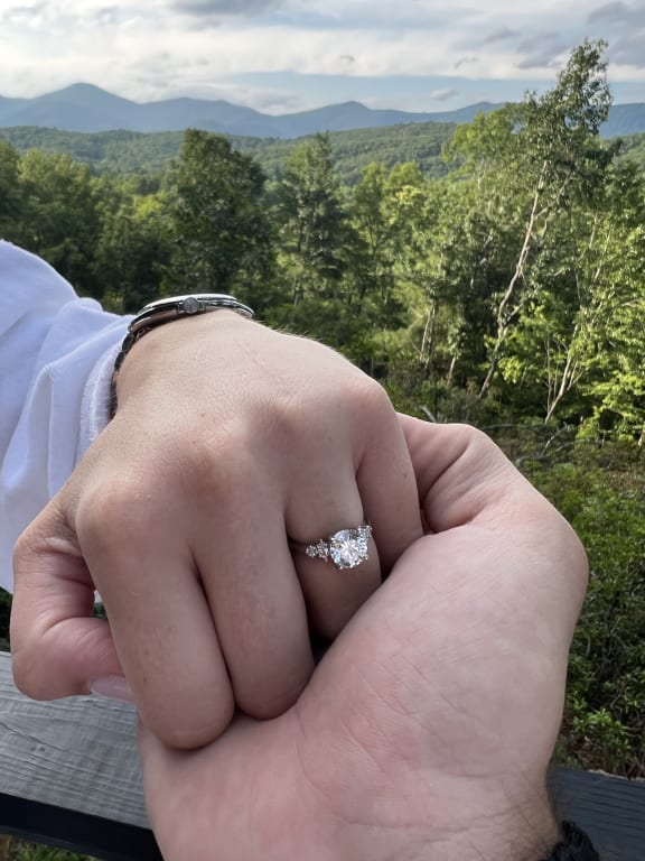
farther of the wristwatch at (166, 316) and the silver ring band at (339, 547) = wristwatch
